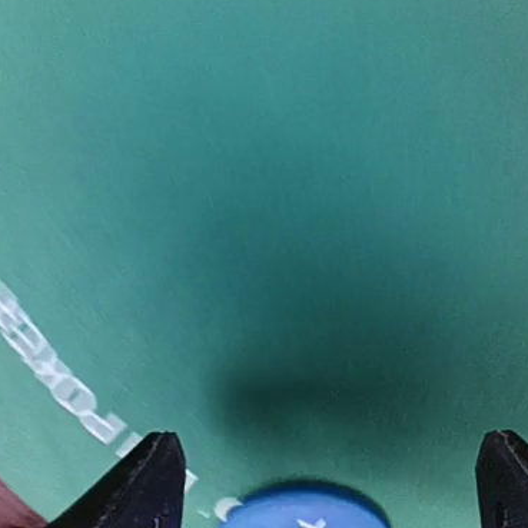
Distance from the claw tips to the blue marker disc located at (298, 518) is estimated at 36 mm.
